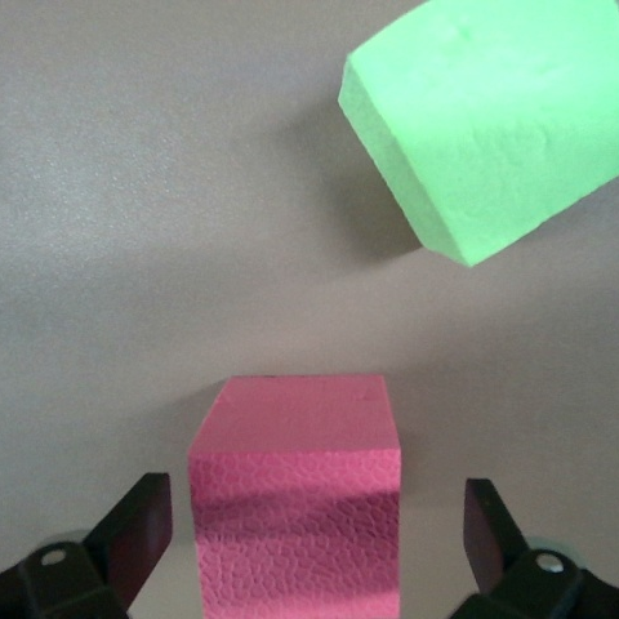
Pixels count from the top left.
If the image were flipped vertically, which would be further left, the green block @ (493, 110) or the pink block @ (295, 454)?
1) the green block
2) the pink block
Answer: 2
With x set to the green block @ (493, 110)'s center column, would img[:, x:] contain the pink block @ (295, 454)'s center?
1) yes
2) no
Answer: 2
